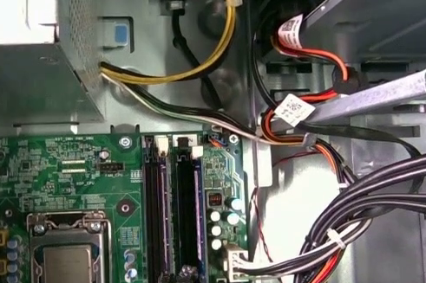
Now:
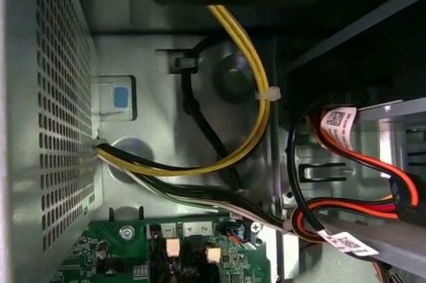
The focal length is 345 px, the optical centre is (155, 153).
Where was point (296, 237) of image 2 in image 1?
[268, 151]
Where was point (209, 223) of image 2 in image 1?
[194, 136]
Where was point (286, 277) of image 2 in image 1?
[261, 185]
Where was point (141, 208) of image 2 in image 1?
[138, 125]
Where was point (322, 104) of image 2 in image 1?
[276, 13]
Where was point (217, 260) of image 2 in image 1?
[200, 156]
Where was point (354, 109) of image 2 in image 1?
[301, 16]
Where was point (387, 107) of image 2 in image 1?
[322, 7]
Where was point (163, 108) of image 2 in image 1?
[156, 43]
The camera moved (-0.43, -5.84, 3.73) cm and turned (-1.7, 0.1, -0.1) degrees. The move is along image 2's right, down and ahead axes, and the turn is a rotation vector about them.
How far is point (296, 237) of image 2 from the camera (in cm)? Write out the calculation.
Same point in image 1: (268, 151)
Lens distortion: small
With the camera's turn undone = (268, 151) rotated by (1.7, -0.1, 0.1) degrees = (267, 141)
Shift in y = 141 − 237 = -96 px
Pixels from centre = 141 − 153 = -12 px
Depth = (focal length × move down − pixels from centre × move ahead) / shift = (345 × (-5.84) − (-12) × 3.73) / (-96) = (-2014.8 − (-44.76)) / (-96) = -1970.04 / (-96) = 20.5 cm
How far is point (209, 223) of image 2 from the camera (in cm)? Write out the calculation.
Same point in image 1: (194, 136)
Lens distortion: small
With the camera's turn undone = (194, 136) rotated by (1.7, -0.1, 0.1) degrees = (194, 126)
Shift in y = 126 − 223 = -97 px
Pixels from centre = 126 − 153 = -27 px
Depth = (focal length × move down − pixels from centre × move ahead) / shift = (345 × (-5.84) − (-27) × 3.73) / (-97) = (-2014.8 − (-100.71)) / (-97) = -1914.09 / (-97) = 19.7 cm
